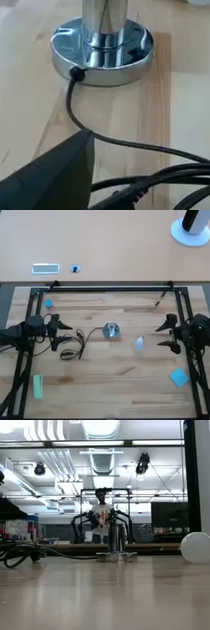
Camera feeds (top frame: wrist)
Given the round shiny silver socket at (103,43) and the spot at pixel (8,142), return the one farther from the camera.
the round shiny silver socket at (103,43)
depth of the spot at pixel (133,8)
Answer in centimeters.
40.9 cm
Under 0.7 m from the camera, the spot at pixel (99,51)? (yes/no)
yes
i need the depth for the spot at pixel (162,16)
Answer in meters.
0.398 m
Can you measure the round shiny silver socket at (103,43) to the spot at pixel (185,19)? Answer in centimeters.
14.4 cm
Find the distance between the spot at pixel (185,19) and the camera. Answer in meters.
0.393 m
